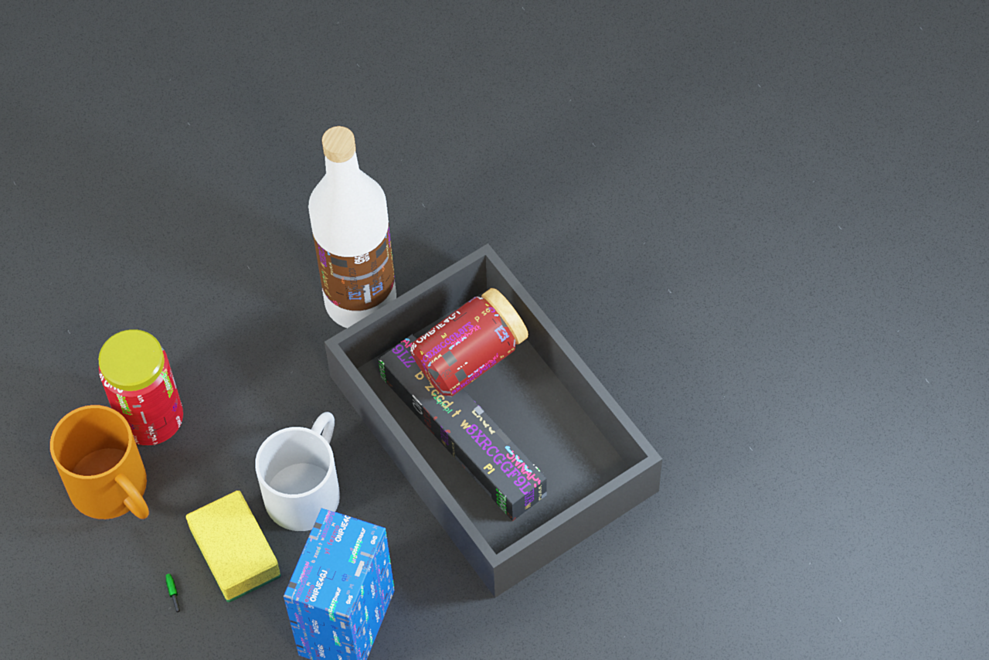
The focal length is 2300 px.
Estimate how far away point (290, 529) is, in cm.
229.0
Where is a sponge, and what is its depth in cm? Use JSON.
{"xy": [233, 546], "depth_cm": 224.5}
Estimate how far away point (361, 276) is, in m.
2.305
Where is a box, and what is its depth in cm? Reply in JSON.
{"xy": [466, 434], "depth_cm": 229.0}
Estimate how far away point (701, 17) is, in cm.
258.6
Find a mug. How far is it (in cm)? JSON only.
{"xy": [100, 463], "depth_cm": 232.7}
